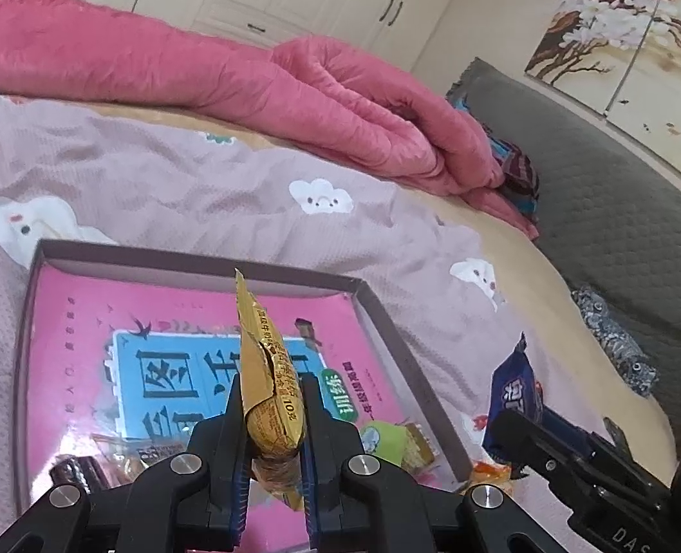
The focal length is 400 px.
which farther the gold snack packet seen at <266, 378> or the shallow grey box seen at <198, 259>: shallow grey box
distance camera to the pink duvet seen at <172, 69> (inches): 23
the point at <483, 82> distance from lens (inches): 77
